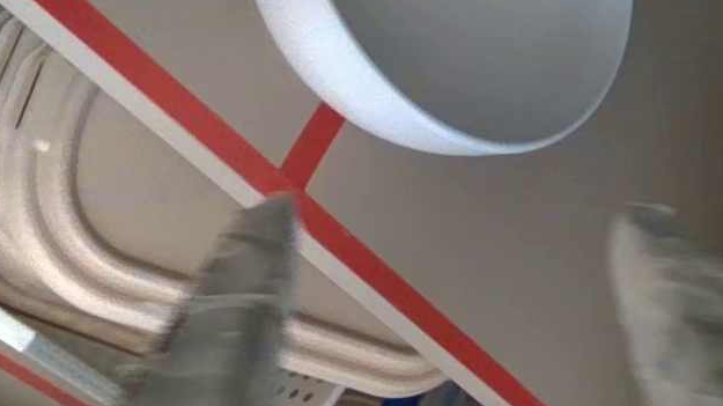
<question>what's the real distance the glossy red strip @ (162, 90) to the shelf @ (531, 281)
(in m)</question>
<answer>0.148 metres</answer>
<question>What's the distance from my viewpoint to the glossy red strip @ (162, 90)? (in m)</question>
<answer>0.202 metres</answer>
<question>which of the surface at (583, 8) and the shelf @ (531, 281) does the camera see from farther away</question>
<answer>the shelf @ (531, 281)</answer>
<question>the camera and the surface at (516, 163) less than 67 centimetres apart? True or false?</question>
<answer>true</answer>
